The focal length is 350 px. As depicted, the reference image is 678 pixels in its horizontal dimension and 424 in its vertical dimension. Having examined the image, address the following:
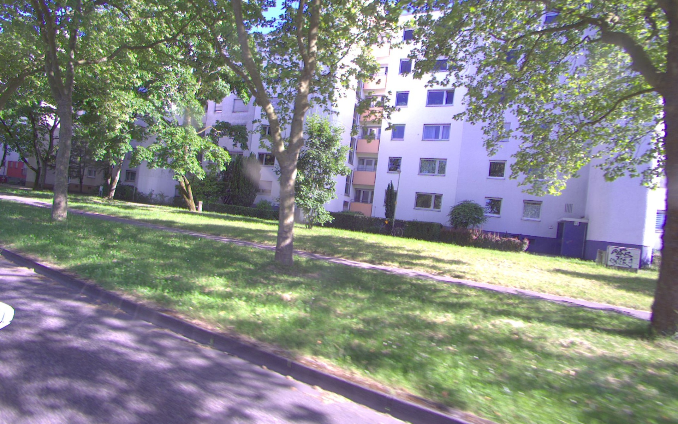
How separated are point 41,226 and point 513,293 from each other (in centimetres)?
1360

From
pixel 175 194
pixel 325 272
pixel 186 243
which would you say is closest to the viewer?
pixel 325 272

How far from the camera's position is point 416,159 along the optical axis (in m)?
29.0

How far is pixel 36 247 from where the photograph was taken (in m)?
6.80

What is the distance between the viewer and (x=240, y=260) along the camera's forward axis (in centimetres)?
922

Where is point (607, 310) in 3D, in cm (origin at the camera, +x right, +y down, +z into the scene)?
(710, 226, 927)

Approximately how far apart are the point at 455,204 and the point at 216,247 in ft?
69.7

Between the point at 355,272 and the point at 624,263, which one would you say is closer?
the point at 355,272

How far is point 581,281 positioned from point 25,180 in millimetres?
73077

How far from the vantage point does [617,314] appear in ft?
28.0

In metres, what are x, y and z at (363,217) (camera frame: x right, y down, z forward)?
(1.65, -0.30, 25.41)

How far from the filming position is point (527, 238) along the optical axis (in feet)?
83.1

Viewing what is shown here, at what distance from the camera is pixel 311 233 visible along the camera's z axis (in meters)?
18.5

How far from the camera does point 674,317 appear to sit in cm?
583

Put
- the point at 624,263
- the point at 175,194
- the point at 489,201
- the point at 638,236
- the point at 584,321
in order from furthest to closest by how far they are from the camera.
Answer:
the point at 175,194, the point at 489,201, the point at 638,236, the point at 624,263, the point at 584,321

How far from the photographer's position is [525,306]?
7.90 m

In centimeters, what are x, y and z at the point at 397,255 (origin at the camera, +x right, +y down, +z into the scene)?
(233, 134, 1423)

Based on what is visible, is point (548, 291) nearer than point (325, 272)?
No

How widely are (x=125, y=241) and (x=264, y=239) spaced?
629 centimetres

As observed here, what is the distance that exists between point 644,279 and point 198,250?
1667 cm

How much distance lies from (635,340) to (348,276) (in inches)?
223

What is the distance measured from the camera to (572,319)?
6.84 m

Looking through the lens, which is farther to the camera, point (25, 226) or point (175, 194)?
point (175, 194)
